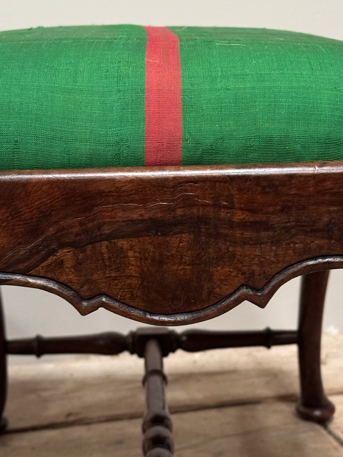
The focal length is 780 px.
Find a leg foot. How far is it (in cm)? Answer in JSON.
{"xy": [313, 349], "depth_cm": 132.7}
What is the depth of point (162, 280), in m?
0.787
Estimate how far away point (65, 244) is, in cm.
76.8
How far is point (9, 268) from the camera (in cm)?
77.3
